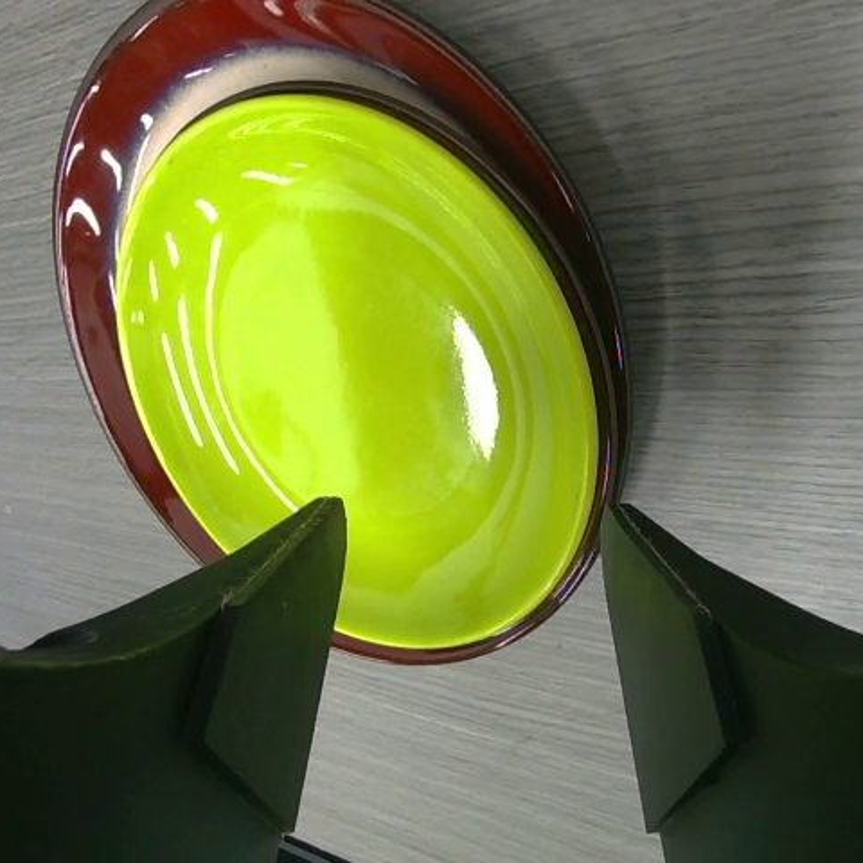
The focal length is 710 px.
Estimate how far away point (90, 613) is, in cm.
37.0
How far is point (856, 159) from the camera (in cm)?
14.0
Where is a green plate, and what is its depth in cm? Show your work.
Location: (346, 324)
Edge pixels: (227, 108), (490, 634)
Size in the image = √((490 − 227)² + (634 − 108)²) = 588 px
Real size ≈ 14.5 cm
Depth = focal length × real size ÷ size in the image = 710 × 14.5 ÷ 588 = 17.5 cm
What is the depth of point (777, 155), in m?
0.146
